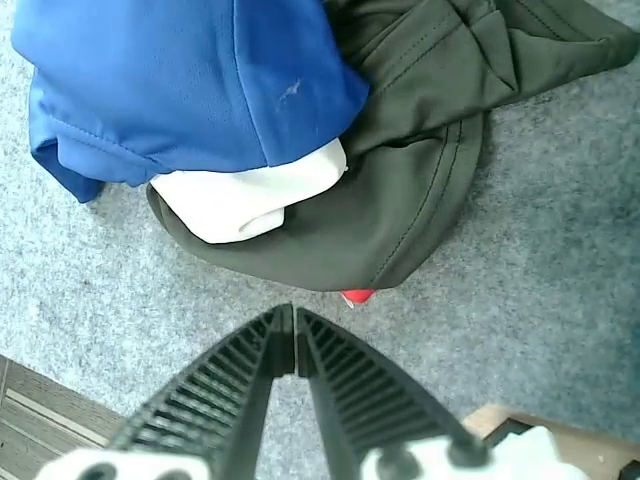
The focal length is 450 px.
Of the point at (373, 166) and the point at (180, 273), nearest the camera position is the point at (373, 166).
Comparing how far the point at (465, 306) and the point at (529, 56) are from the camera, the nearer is the point at (529, 56).
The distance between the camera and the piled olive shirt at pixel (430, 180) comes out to 21 cm.
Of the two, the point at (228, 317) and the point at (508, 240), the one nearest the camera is the point at (508, 240).
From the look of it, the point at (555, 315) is 22 cm from the camera.
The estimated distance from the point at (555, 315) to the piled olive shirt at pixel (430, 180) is 9 cm.
